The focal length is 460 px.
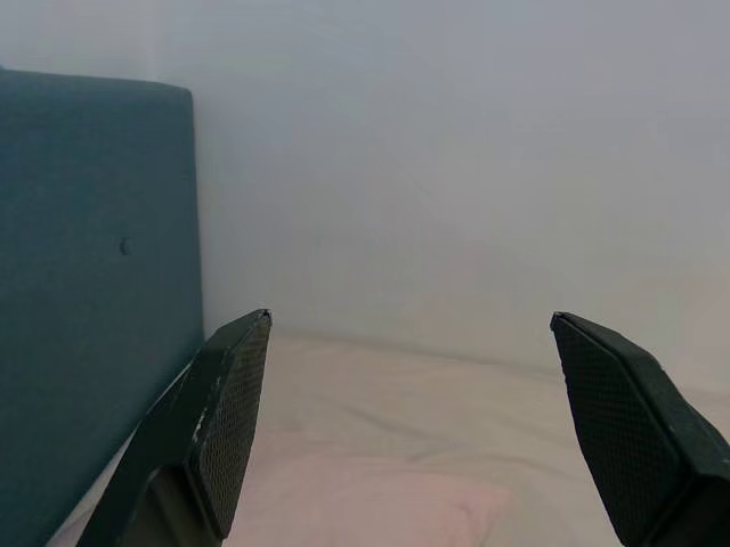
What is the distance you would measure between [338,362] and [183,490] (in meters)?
0.81

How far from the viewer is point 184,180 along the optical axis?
2.595 ft

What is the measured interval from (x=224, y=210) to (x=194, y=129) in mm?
150

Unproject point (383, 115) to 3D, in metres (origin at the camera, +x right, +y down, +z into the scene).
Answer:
(0.032, -0.260, 0.789)

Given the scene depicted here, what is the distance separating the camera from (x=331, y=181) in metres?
0.83

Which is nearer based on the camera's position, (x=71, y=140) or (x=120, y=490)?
(x=120, y=490)

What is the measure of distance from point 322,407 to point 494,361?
358 millimetres

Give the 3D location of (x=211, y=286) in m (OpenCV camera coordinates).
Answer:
(-0.302, 0.037, 0.911)

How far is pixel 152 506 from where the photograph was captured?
2.41 inches

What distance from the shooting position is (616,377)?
0.266ft

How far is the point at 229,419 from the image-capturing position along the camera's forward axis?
0.257ft

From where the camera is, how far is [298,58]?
77.6cm

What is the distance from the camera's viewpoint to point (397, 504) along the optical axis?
44.3 cm

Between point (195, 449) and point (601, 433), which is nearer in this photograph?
point (195, 449)

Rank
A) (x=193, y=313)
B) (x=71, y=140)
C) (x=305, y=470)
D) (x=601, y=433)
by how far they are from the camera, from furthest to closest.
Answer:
(x=193, y=313) > (x=71, y=140) > (x=305, y=470) > (x=601, y=433)

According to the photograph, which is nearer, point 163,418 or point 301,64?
point 163,418

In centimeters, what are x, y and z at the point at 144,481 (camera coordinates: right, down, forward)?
(-2.9, 2.8, 6.1)

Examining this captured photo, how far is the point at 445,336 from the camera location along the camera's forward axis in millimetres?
898

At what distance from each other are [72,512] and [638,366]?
703mm

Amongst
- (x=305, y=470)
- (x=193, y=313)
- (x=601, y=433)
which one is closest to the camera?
(x=601, y=433)

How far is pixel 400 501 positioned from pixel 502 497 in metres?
0.15

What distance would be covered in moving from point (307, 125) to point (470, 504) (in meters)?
0.63

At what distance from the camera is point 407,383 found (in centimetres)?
82.6
